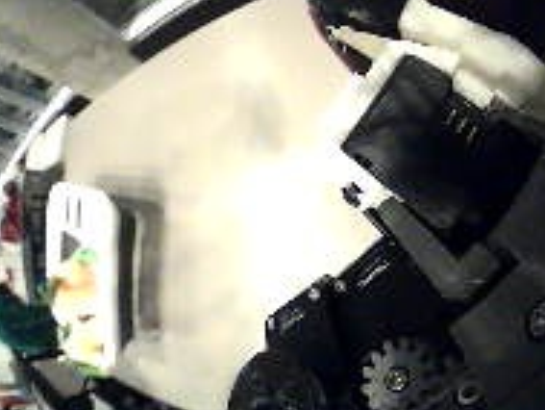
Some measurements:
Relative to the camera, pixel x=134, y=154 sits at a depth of 462 mm.
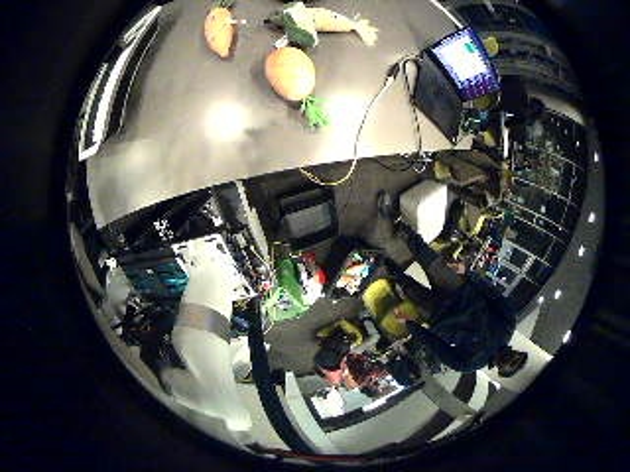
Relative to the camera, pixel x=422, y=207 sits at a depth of 1140 mm.
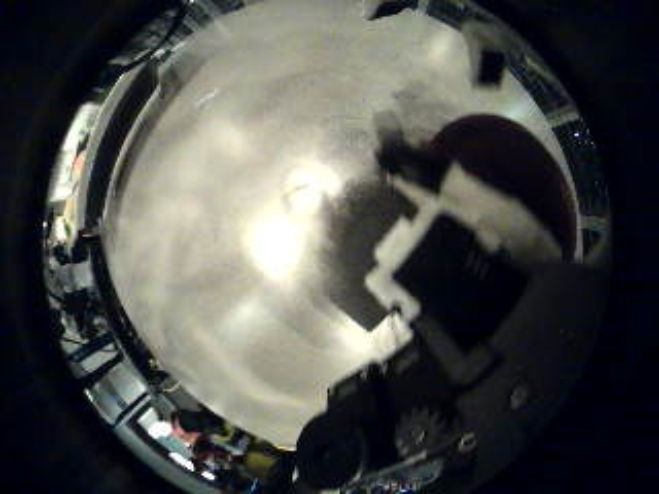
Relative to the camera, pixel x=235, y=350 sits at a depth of 120 mm.
